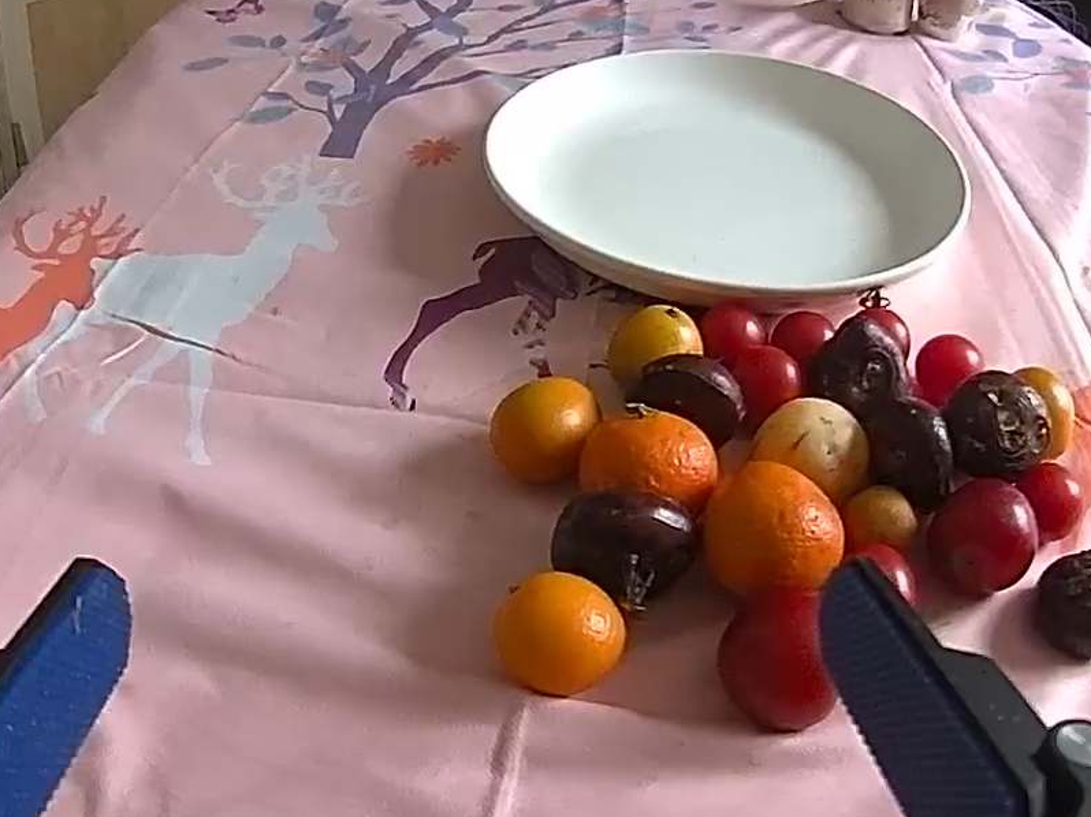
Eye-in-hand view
the dark wrinkled passion fruit at pixel (617, 541) is the destination; in depth from the camera, the white plate at pixel (692, 176) goes closer
the orange at pixel (555, 633) is the destination; in depth from the camera, the white plate at pixel (692, 176) goes closer
The dark wrinkled passion fruit at pixel (617, 541) is the target; the vertical direction the white plate at pixel (692, 176) needs to travel in the image is down.
Vertical direction in the photo, the orange at pixel (555, 633) to the white plate at pixel (692, 176): up.
